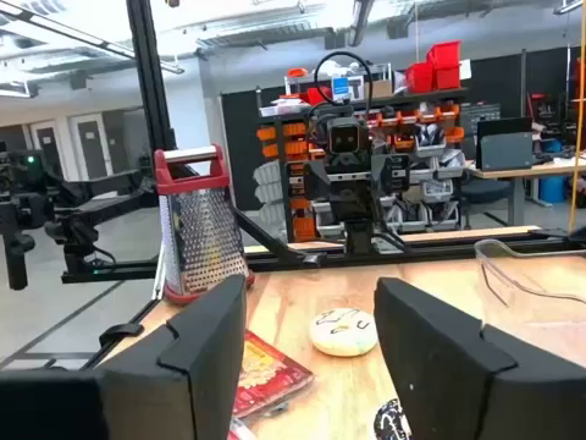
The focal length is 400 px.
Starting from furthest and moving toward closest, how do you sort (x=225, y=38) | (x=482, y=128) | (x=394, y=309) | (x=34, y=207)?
(x=225, y=38), (x=482, y=128), (x=34, y=207), (x=394, y=309)

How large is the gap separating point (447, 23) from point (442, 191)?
9.329 feet

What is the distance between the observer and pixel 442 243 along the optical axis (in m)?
0.795

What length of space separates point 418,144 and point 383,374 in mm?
2043

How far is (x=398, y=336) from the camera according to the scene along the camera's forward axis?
0.090 m

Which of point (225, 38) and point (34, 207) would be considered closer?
point (34, 207)

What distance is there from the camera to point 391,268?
0.717 metres

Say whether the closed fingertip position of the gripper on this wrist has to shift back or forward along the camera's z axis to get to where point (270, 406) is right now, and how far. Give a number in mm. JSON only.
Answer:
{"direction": "forward", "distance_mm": 271}

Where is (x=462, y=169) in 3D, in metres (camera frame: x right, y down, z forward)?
(0.899, -0.270, 2.162)

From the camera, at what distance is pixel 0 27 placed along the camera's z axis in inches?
137.32

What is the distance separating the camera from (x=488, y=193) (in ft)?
8.376

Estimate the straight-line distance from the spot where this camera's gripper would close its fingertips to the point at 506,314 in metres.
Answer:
0.494

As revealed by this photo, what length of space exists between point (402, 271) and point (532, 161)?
5.957 ft

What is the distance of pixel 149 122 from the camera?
0.749 metres

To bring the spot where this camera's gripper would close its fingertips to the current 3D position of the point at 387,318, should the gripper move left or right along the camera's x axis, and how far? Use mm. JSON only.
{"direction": "right", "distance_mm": 18}

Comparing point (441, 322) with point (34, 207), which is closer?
point (441, 322)

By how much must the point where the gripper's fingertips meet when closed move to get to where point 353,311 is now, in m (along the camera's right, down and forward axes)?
(0.072, 0.097, 0.398)

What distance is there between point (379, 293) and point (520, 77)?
437.2 cm

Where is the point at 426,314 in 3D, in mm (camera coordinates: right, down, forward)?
(27, 19, 81)

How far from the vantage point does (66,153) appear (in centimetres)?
480.5

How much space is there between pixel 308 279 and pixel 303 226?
7.818 feet

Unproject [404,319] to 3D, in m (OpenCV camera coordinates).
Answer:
(0.024, 0.022, 0.087)

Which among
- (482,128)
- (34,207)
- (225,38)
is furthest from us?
(225,38)

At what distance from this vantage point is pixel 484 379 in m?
0.061

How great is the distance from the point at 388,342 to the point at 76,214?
75.0 cm

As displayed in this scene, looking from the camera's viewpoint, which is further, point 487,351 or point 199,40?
point 199,40

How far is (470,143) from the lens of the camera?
7.895 ft
